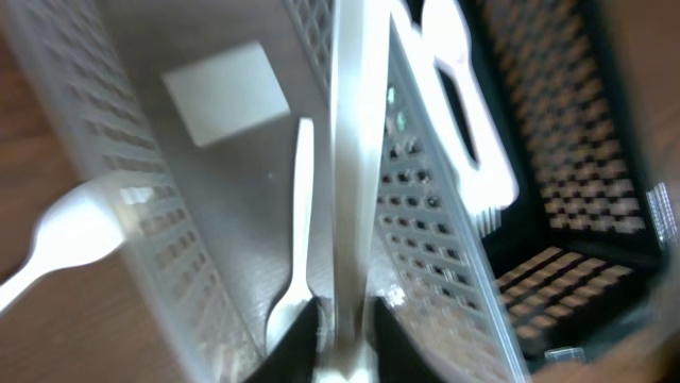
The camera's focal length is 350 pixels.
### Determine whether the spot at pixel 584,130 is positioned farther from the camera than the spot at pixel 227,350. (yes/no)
yes

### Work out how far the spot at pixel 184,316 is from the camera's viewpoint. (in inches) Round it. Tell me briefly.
It's about 5 in away.

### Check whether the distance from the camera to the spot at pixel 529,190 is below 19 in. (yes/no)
yes

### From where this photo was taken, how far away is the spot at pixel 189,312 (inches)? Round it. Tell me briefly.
It's about 5 in away.

